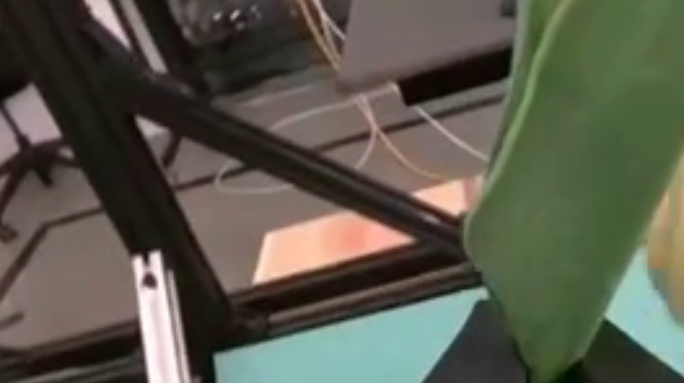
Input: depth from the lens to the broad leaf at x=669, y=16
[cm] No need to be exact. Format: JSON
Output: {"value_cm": 7}
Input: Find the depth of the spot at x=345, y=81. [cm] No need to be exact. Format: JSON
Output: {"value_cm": 91}
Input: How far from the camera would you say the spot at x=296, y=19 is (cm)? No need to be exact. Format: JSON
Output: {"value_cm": 346}
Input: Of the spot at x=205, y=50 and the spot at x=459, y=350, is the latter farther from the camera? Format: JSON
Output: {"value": false}
